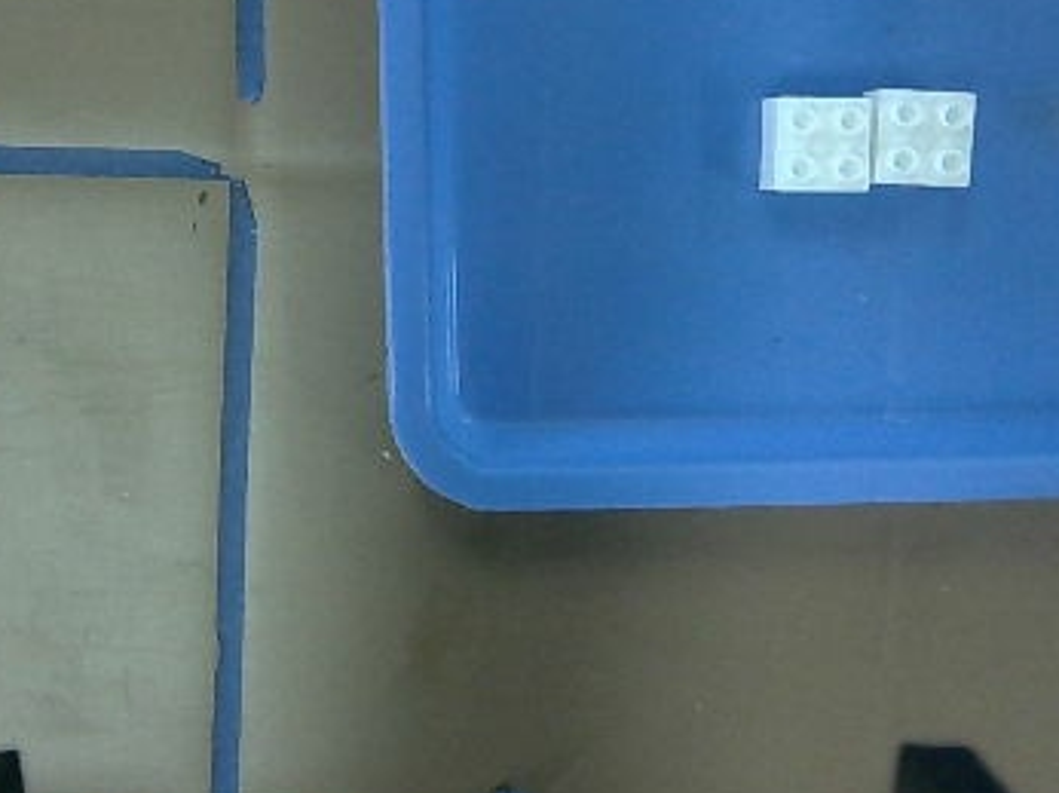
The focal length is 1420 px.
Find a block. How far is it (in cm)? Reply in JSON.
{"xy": [815, 133], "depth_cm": 47.9}
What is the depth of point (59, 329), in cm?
50.8
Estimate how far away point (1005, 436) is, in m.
0.494
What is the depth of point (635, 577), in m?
0.511
